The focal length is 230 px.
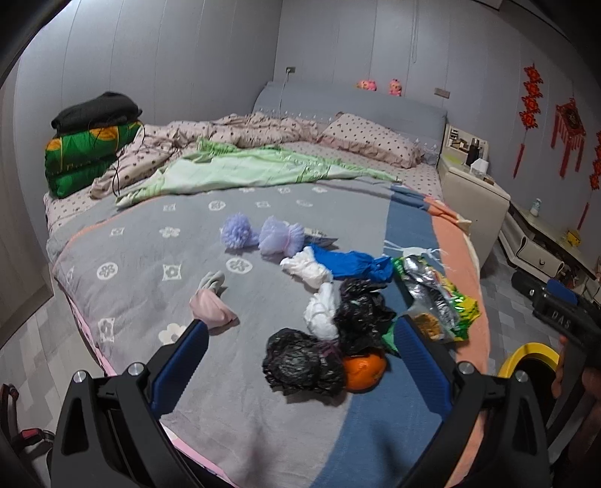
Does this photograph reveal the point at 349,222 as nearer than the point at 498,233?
Yes

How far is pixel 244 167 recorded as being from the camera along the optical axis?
802mm

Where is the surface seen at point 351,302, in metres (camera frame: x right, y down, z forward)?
(0.059, 0.053, 0.257)

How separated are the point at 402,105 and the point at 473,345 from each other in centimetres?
219.1

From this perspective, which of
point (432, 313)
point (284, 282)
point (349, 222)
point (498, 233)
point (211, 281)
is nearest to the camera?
point (432, 313)

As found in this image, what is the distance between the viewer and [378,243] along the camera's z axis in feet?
1.537

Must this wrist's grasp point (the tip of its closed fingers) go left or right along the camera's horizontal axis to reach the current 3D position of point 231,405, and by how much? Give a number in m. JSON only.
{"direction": "left", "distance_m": 0.066}

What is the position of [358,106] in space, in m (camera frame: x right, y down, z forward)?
(0.545, -1.412, 1.794)

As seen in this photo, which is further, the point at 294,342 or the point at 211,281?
the point at 211,281

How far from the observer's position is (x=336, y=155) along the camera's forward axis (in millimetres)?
1432

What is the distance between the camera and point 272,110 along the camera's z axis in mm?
2119

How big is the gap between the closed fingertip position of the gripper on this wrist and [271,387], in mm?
120

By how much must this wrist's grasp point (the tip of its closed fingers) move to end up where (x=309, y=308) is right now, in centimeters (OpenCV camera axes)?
(1.2, 3.0, 15.1)

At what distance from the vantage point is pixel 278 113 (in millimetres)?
2091

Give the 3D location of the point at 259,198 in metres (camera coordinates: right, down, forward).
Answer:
(-0.113, -0.158, 0.617)

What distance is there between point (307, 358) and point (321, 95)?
245.7 cm

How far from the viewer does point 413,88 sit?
1.641 m

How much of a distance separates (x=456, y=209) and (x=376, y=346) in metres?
1.259

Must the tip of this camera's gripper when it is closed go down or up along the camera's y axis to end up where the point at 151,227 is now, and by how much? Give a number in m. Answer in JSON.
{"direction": "up", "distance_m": 0.097}

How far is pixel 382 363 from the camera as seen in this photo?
213 millimetres

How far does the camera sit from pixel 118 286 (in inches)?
10.67

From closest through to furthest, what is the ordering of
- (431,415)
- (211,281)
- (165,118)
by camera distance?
(431,415)
(211,281)
(165,118)

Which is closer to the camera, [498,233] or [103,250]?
[103,250]

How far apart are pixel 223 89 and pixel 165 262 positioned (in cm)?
225.2

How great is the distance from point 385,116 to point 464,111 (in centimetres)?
87.1

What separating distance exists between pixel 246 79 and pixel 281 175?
2097 millimetres

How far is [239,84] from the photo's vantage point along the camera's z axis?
1.886m
